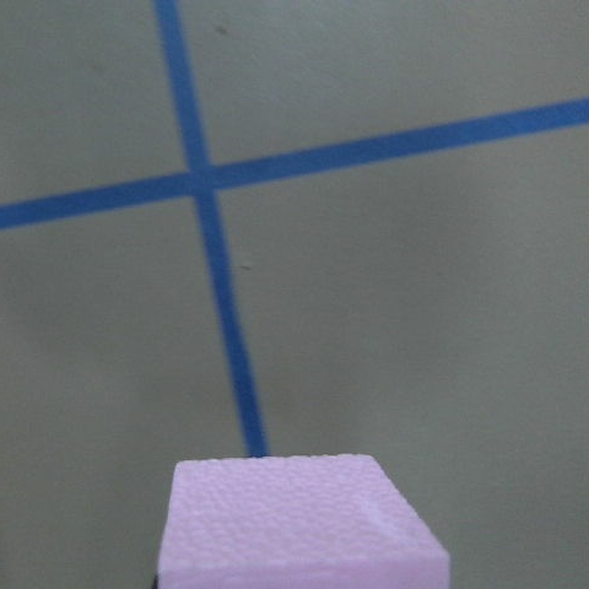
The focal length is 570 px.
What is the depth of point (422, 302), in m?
0.241
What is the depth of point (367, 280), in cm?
24.1
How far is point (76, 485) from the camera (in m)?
0.256
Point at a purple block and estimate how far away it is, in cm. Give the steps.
Position in the image: (297, 522)
Opposite edges: (167, 522), (421, 522)
Size in pixels = 421 - 167 = 254 px
Physical size ≈ 5.6 cm
Distance = focal length · physical size / size in pixels = 570 · 5.6 / 254 = 12.6 cm
